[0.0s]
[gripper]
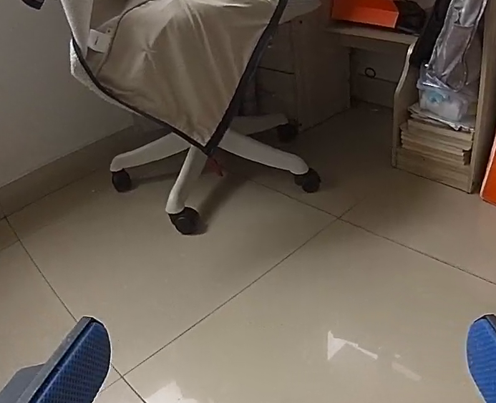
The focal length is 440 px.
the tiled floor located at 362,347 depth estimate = 27.1 inches
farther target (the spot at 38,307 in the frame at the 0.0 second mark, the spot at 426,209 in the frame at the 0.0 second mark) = the spot at 426,209 in the frame at the 0.0 second mark
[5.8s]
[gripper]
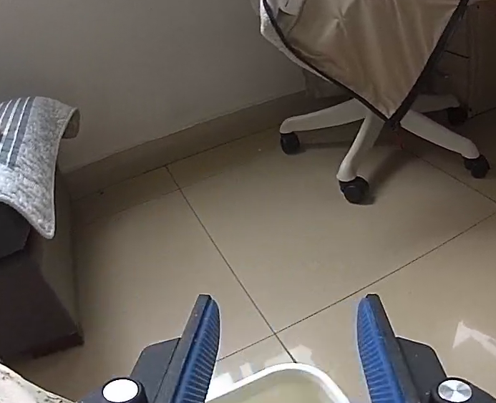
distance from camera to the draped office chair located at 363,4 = 27.3 inches
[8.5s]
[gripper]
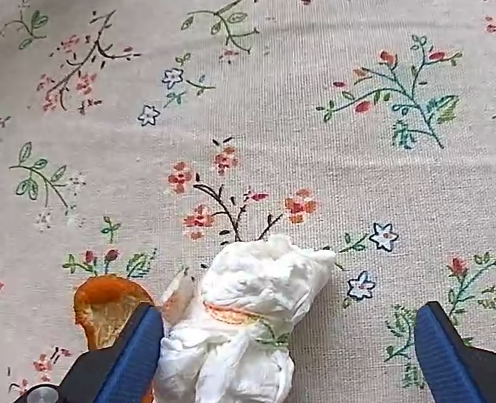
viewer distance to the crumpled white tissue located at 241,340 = 4.3 inches
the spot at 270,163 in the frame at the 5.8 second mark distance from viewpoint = 47.9 inches
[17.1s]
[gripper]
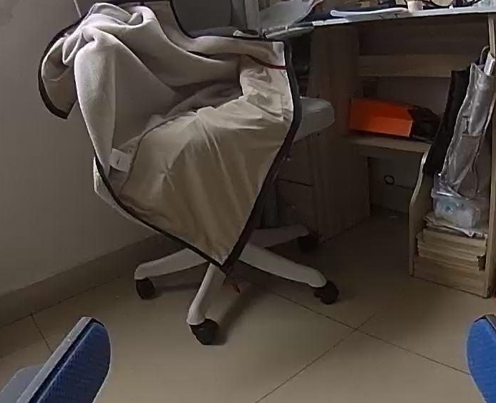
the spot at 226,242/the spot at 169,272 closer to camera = the spot at 226,242
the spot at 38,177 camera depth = 46.9 inches
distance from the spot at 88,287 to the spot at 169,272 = 12.1 inches
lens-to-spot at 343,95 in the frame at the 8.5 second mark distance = 6.0 inches
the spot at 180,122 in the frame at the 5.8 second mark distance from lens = 51.5 inches
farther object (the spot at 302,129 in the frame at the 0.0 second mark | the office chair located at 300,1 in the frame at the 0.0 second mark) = the spot at 302,129 in the frame at the 0.0 second mark
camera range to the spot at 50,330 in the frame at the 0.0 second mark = 31.0 inches
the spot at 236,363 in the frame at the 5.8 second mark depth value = 27.5 inches
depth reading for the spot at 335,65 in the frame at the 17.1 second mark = 53.1 inches
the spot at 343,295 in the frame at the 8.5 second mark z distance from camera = 5.3 inches
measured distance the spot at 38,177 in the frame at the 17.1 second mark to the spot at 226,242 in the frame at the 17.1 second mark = 27.1 inches
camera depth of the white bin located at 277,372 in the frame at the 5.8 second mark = 14.4 inches
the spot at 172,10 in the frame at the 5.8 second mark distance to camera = 45.0 inches
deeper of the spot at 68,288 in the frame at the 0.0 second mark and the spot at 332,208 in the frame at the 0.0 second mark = the spot at 332,208 in the frame at the 0.0 second mark
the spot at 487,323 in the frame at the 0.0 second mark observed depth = 3.7 inches
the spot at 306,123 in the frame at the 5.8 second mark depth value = 47.9 inches
